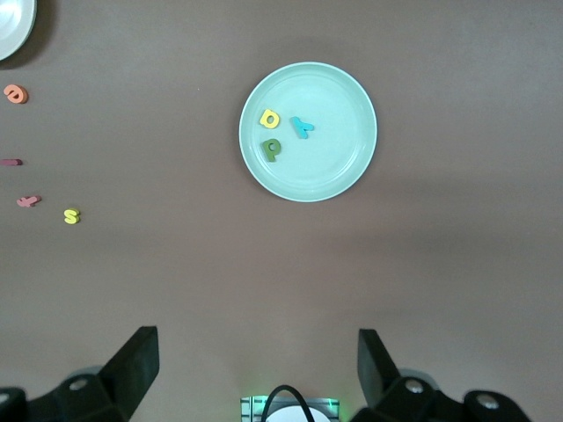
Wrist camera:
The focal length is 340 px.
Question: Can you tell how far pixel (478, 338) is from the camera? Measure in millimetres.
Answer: 627

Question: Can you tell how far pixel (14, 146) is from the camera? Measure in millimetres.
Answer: 522

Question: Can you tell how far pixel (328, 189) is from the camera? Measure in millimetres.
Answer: 525

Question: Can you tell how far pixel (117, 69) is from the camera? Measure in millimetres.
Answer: 488

